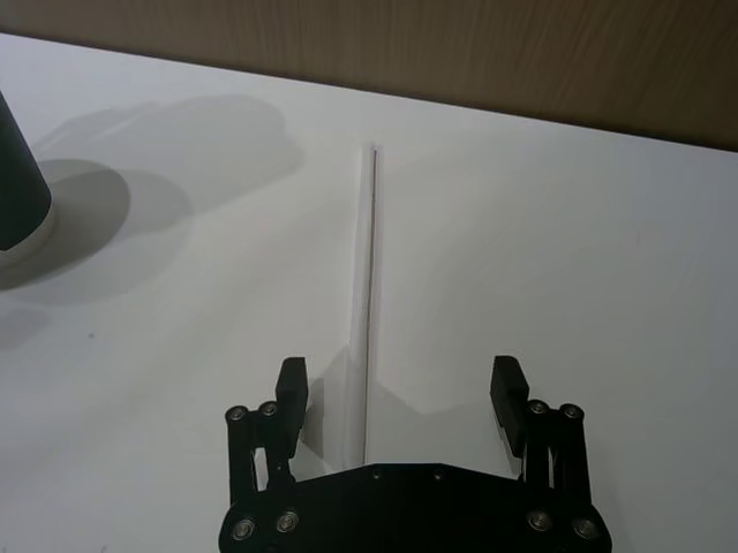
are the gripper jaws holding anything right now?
No, they're empty.
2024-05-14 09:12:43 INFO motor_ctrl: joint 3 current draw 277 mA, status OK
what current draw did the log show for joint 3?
277 mA
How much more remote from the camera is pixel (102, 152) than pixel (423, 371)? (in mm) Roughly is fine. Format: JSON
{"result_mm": 73}
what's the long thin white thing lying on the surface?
It looks like a straw in a white wrapper.
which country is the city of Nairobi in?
Kenya
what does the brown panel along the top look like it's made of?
It looks like wood or a wood-grain laminate.
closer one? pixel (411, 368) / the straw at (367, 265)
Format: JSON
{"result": "pixel (411, 368)"}
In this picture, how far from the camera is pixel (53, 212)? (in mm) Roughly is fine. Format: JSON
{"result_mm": 229}
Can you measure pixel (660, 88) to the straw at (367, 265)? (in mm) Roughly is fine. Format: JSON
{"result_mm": 221}
